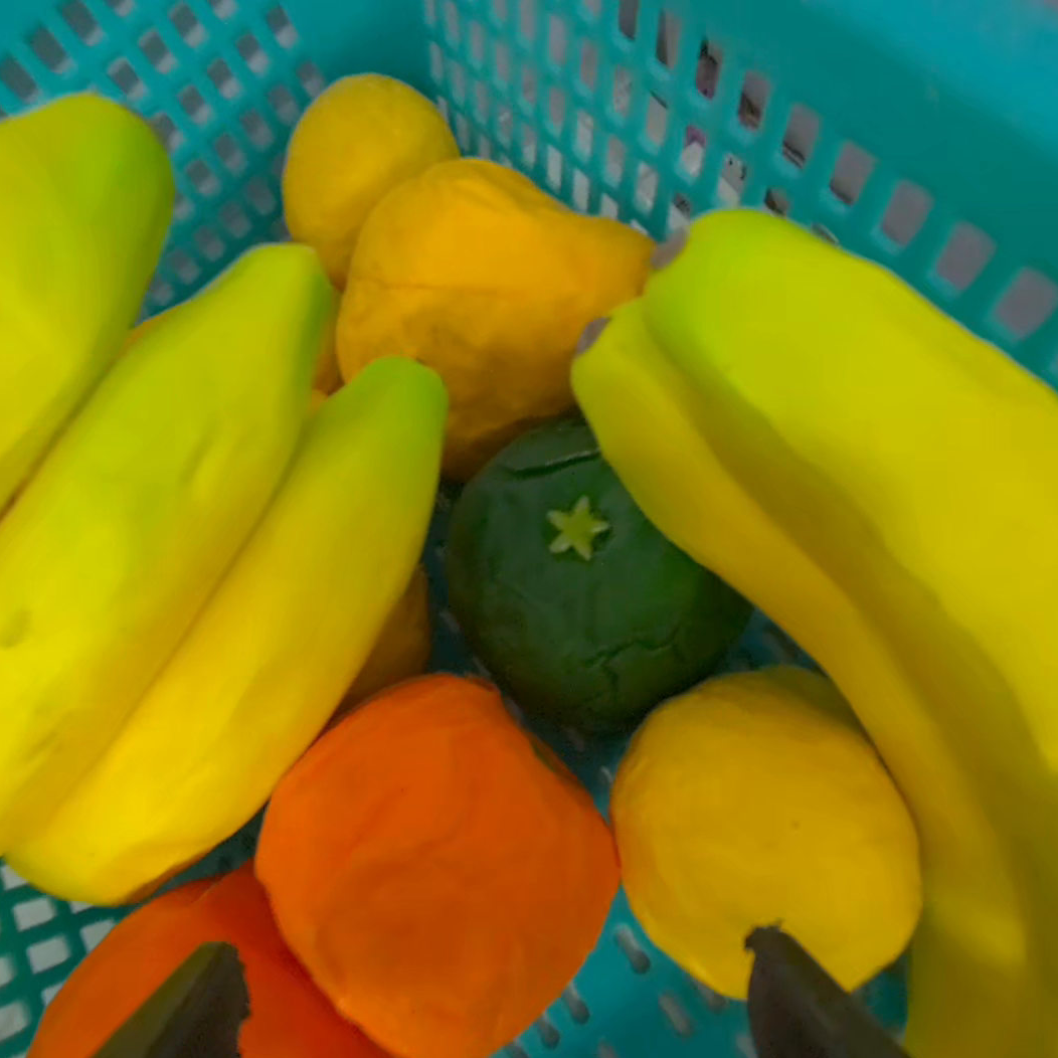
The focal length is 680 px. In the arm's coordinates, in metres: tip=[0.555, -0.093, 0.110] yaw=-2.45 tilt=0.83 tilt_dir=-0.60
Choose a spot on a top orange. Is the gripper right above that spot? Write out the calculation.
Top orange: at (435, 867)
Where the gripper would land: (516, 944)
Offset right in the image ≈ -0.011 m
Offset up in the image ≈ 0.012 m
Image right, in the arm's axes = (cos(yaw), sin(yaw)) = (cos(-2.45), sin(-2.45)) = (-0.770, -0.638)
Image up, in the arm's axes = (-sin(yaw), cos(yaw)) = (0.638, -0.770)
Move = offset right × image right + offset up × image up = -0.011 × (-0.770, -0.638) + 0.012 × (0.638, -0.770) = (0.016, -0.002) m
Target = tip + move = (0.555, -0.093) + (0.016, -0.002) = (0.571, -0.095) m
Length of the move = √(0.016² + (-0.002)²) = 0.016 m
Lined up (within 0.02 m)? 0.016 < 0.02, so yes
